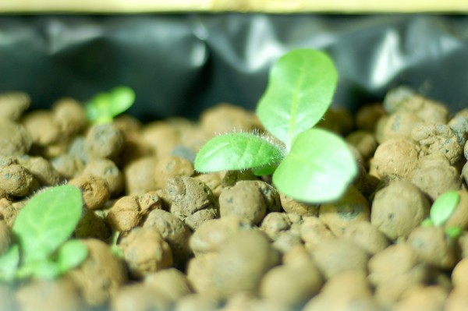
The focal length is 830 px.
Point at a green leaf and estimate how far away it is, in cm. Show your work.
Location: (297, 93)
Edges: (274, 135), (320, 51)
Apparent span = √((320 - 274)² + (135 - 51)²) = 96 px
True span ≈ 2.3 cm
Distance from the camera = focal length · true span / apparent span = 830 · 2.3 / 96 = 19.9 cm
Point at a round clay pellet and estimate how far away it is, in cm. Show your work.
Location: (398, 209)
Edges: (377, 227), (420, 191)
Apparent span = √((420 - 377)² + (227 - 191)²) = 56 px
True span ≈ 1.2 cm
Distance from the camera = focal length · true span / apparent span = 830 · 1.2 / 56 = 17.8 cm
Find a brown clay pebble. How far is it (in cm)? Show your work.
Location: (242, 263)
Edges: (218, 290), (267, 238)
Apparent span = √((267 - 218)² + (290 - 238)²) = 71 px
True span ≈ 1.4 cm
Distance from the camera = focal length · true span / apparent span = 830 · 1.4 / 71 = 16.4 cm
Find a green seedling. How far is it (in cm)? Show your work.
Location: (296, 132)
Edges: (274, 183), (317, 51)
Apparent span = √((317 - 274)² + (183 - 51)²) = 139 px
True span ≈ 3.2 cm
Distance from the camera = focal length · true span / apparent span = 830 · 3.2 / 139 = 19.1 cm
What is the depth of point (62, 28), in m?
0.24
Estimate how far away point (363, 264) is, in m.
0.16
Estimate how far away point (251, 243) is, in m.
0.16
